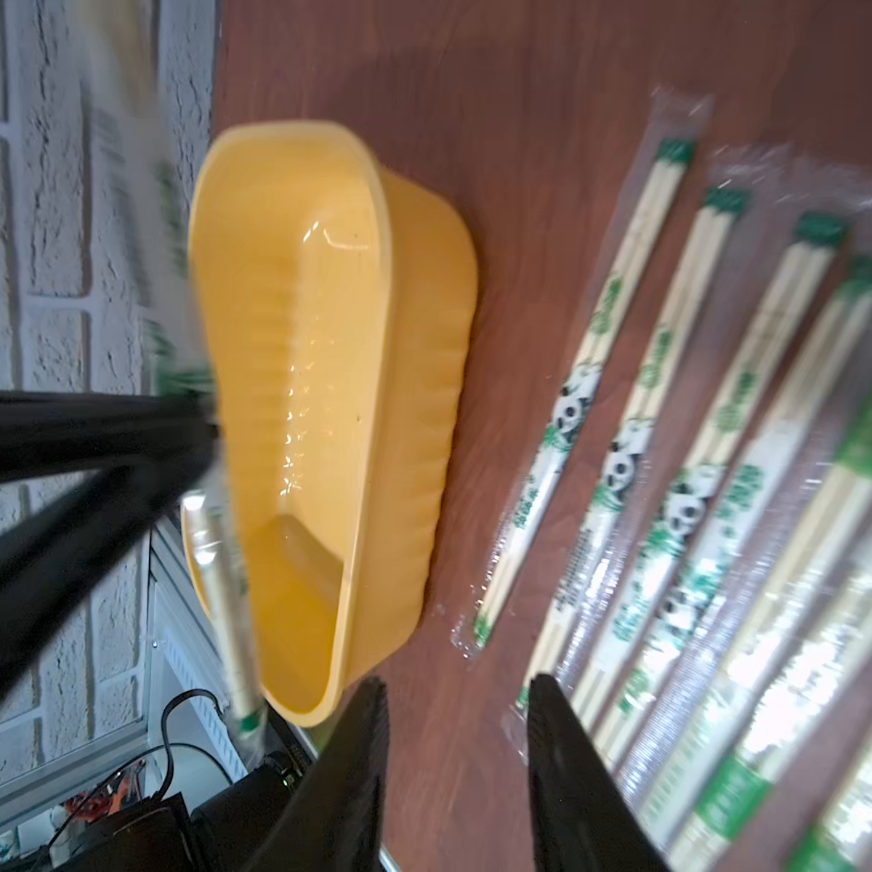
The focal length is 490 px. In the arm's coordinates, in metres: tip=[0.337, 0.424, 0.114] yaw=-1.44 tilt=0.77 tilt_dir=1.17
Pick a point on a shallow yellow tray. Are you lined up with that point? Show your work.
Shallow yellow tray: pixel (332, 256)
Where the gripper would land if lowered vertically: (651, 567)
Offset right in the image ≈ -0.178 m
Offset up in the image ≈ 0.120 m
Image right, in the arm's axes = (cos(yaw), sin(yaw)) = (cos(-1.44), sin(-1.44)) = (0.130, -0.991)
Image up, in the arm's axes = (-sin(yaw), cos(yaw)) = (0.991, 0.130)
Move = offset right × image right + offset up × image up = -0.178 × (0.130, -0.991) + 0.120 × (0.991, 0.130) = (0.096, 0.192) m
Goal = tip + move = (0.337, 0.424) + (0.096, 0.192) = (0.433, 0.616) m
Length of the move = √(0.096² + 0.192²) = 0.215 m
Lined up (within 0.02 m)? 0.215 ≥ 0.02, so no
